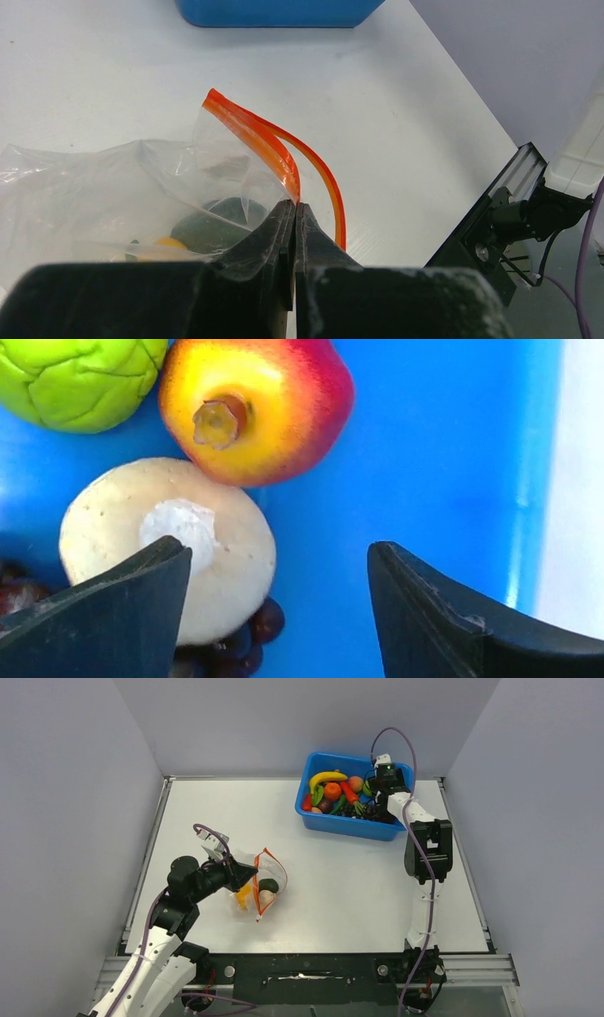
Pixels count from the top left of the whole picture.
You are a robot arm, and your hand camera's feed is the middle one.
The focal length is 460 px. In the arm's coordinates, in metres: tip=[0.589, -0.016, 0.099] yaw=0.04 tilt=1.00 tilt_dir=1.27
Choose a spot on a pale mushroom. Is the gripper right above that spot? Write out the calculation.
Pale mushroom: at (198, 518)
Going straight down, the gripper lands at: (245, 540)
Offset right in the picture ≈ -0.016 m
Offset up in the picture ≈ 0.008 m
Picture right, in the arm's axes = (cos(yaw), sin(yaw)) = (cos(0.04), sin(0.04)) = (0.999, 0.040)
Picture up, in the arm's axes = (-sin(yaw), cos(yaw)) = (-0.040, 0.999)
Move = offset right · picture right + offset up · picture up = -0.016 · (0.999, 0.040) + 0.008 · (-0.040, 0.999) = (-0.016, 0.007) m
Goal = tip + move = (0.589, -0.016) + (-0.016, 0.007) = (0.573, -0.009) m
Length of the move = √((-0.016)² + 0.007²) = 0.017 m
Lined up (within 0.02 m)? 0.017 < 0.02, so yes
